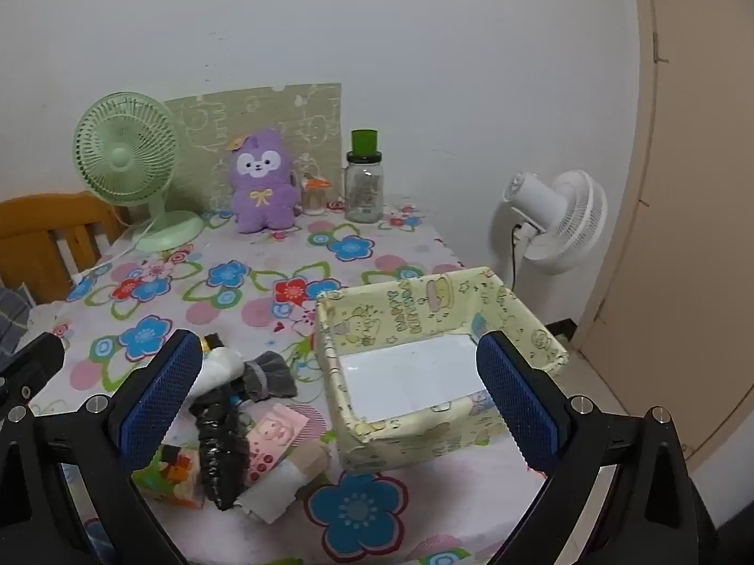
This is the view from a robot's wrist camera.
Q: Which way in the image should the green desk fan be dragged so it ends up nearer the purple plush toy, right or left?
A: right
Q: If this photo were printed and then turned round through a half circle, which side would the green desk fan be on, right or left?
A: right
